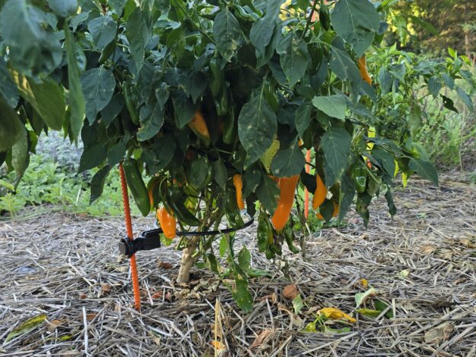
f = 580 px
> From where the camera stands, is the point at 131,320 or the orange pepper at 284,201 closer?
The orange pepper at 284,201
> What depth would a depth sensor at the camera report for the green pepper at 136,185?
~43.2 inches
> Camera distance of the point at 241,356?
~46.0 inches
